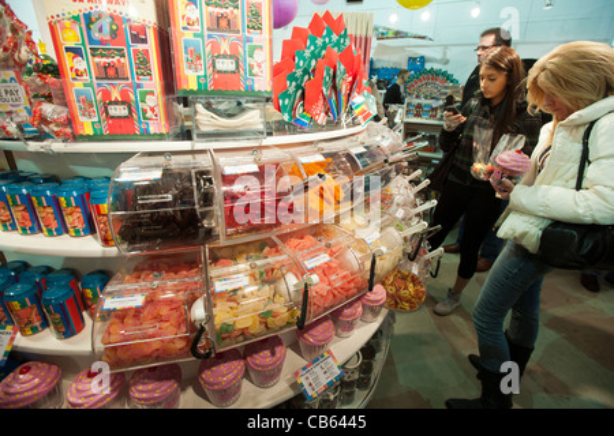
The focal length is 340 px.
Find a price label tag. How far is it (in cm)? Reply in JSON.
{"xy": [318, 375], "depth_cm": 91.4}
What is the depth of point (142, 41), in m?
0.780
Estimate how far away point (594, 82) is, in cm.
83.9
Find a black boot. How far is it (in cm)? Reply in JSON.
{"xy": [486, 395], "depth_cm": 117.5}
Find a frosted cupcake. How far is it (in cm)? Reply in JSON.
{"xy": [223, 378], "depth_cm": 83.4}
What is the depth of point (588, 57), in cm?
83.2
